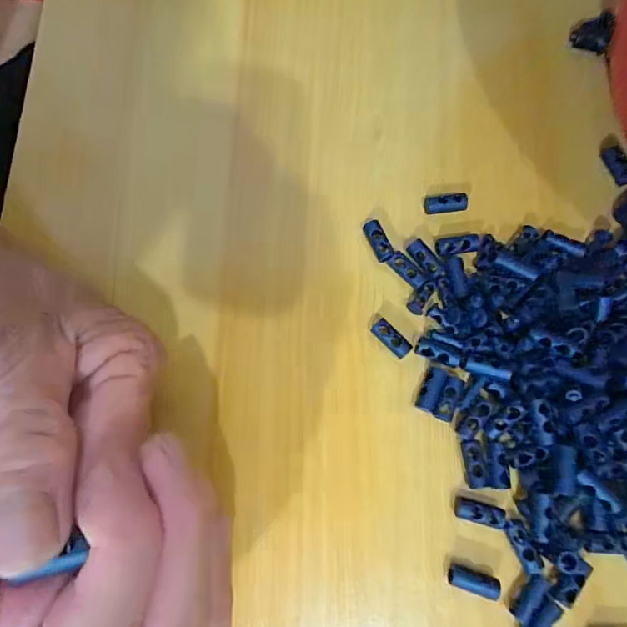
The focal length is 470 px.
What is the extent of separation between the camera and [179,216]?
0.212 meters

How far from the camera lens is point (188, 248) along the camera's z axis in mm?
210

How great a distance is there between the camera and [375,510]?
0.185 meters

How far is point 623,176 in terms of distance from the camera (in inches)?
8.49

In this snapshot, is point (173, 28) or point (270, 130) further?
point (173, 28)

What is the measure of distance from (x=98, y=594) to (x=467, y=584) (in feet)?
0.441

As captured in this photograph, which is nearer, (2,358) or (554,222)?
(2,358)

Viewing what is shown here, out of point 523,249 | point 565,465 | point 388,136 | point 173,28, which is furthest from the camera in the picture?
point 173,28

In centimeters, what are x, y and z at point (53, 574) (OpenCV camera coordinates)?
(-5.8, 5.8, 10.3)

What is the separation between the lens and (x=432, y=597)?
0.590 feet

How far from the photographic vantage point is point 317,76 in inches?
8.70

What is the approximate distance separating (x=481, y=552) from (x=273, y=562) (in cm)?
8.2

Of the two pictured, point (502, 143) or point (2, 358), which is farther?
point (502, 143)

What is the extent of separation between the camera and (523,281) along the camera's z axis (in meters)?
0.196

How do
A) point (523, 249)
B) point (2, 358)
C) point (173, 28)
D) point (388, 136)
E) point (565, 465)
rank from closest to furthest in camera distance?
point (2, 358)
point (565, 465)
point (523, 249)
point (388, 136)
point (173, 28)

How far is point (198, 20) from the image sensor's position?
36.4 cm

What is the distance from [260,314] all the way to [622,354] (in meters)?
0.149

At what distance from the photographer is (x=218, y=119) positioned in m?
0.224

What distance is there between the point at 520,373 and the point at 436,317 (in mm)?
40

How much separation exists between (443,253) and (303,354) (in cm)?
7.6

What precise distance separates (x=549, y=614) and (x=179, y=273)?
0.198 m

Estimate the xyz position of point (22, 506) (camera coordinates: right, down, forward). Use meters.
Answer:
(-0.064, 0.042, 0.102)

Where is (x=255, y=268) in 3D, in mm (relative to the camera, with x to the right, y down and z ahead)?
(-26, -20, 206)
